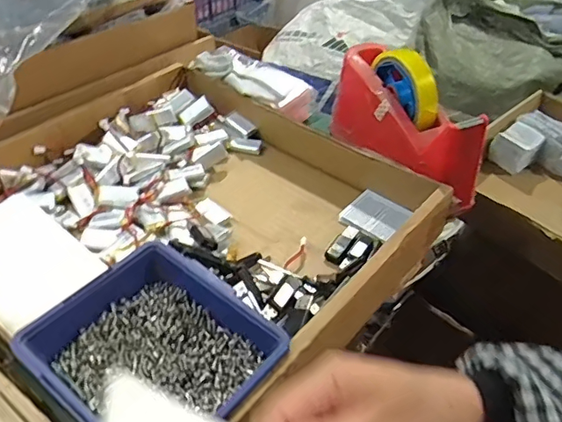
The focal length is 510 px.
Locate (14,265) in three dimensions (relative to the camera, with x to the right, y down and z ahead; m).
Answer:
(-0.227, 0.046, 0.447)

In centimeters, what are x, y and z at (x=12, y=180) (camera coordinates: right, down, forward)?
(-26.0, -2.9, 50.9)

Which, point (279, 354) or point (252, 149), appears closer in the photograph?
point (279, 354)

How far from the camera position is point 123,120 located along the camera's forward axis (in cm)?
58.8

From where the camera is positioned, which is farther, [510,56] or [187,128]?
[510,56]

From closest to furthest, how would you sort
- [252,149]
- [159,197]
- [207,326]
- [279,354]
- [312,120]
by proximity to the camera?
1. [279,354]
2. [207,326]
3. [159,197]
4. [252,149]
5. [312,120]

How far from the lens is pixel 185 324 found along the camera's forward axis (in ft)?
1.245

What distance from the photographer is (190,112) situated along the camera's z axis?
0.596 meters

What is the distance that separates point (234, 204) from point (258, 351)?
0.206 m

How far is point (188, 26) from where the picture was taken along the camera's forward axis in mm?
679

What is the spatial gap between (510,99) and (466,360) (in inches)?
43.98

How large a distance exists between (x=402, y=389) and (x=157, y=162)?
0.381 metres

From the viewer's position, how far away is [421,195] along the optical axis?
49.7 centimetres

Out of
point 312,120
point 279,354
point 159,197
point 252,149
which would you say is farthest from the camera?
point 312,120

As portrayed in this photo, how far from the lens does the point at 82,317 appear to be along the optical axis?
364 mm

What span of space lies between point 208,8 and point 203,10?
0.019m

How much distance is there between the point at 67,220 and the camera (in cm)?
49.4

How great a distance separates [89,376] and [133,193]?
201 millimetres

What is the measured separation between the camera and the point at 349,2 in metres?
1.349

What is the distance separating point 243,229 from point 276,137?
0.436 feet

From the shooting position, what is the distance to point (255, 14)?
1857 millimetres

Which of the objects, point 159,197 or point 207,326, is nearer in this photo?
point 207,326

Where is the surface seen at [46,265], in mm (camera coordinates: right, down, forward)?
(-201, 47, 448)
